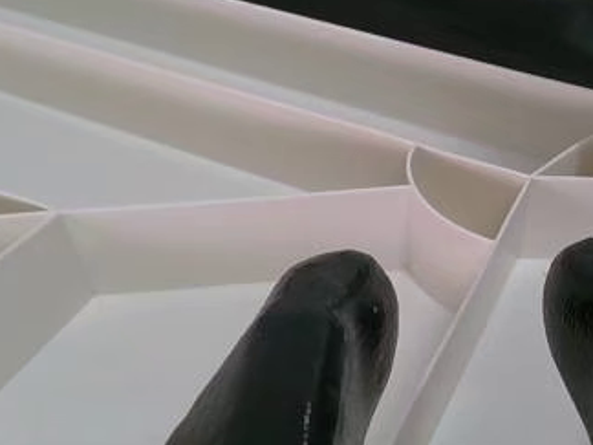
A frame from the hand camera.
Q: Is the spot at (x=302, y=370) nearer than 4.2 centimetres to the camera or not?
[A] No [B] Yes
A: A
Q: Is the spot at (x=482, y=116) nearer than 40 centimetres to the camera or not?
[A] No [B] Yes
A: B
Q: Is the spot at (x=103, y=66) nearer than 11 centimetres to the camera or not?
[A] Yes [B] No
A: B
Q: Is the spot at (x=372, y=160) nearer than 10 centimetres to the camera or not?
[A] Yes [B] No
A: B
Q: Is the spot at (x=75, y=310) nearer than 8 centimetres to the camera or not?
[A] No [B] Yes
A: A
